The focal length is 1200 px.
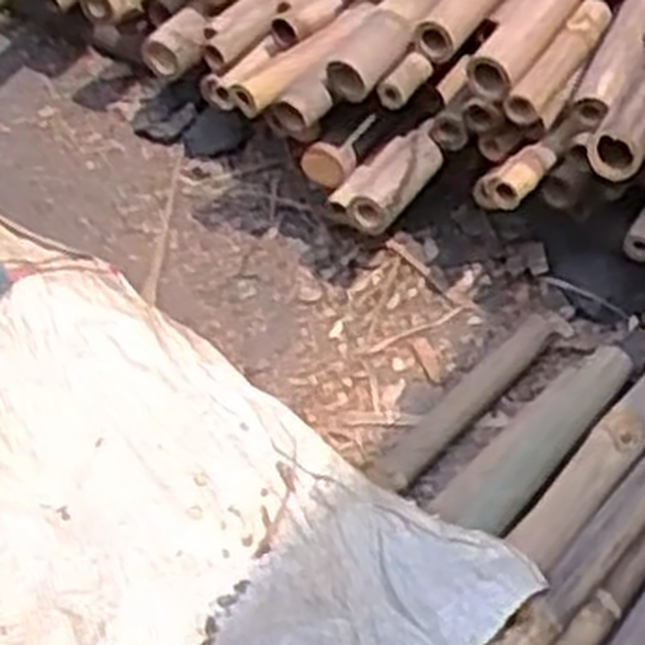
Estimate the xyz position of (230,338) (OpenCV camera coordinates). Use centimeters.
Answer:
(-7.2, 1.3, 94.6)

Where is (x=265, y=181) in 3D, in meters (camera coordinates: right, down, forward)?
(-0.049, -0.123, 1.057)

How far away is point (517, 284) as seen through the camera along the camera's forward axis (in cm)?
96.7

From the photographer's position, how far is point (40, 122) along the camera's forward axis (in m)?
1.106

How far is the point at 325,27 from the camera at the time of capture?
0.941 meters

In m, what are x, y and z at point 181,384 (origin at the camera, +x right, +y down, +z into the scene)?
(-0.103, 0.046, 0.882)

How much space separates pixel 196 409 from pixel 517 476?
0.785ft

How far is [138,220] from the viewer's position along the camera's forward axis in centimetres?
101.9

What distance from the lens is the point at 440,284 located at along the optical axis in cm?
97.4

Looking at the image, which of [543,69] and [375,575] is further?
[543,69]

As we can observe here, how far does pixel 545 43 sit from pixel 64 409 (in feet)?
1.428

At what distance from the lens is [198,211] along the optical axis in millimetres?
1029

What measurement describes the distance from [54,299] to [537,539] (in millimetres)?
393

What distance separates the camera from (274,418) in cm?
85.8

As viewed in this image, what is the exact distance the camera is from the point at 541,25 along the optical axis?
879 mm

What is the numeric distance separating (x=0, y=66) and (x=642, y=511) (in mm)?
752

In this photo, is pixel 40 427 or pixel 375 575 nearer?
pixel 375 575

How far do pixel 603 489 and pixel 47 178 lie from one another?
1.927 ft

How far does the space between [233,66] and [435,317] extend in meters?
0.255

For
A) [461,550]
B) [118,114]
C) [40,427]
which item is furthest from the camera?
[118,114]

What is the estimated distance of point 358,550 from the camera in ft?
2.437

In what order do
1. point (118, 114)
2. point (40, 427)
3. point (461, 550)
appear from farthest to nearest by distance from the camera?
point (118, 114) → point (40, 427) → point (461, 550)
